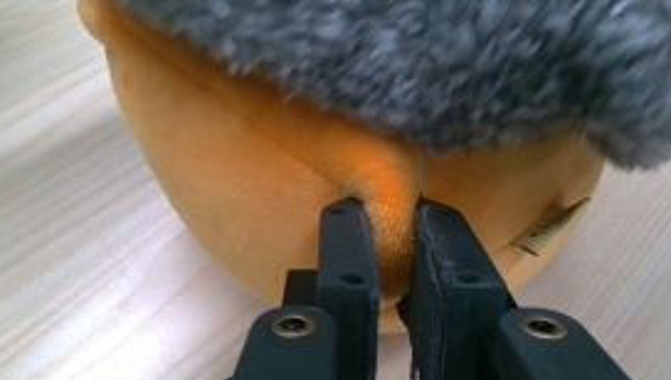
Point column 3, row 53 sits 9.8 inches from the camera.
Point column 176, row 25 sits 3.5 inches from the camera.
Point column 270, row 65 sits 3.6 inches from the camera.
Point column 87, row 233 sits 7.6 inches from the camera.
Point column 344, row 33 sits 3.5 inches from the camera.
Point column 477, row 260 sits 3.2 inches from the camera.
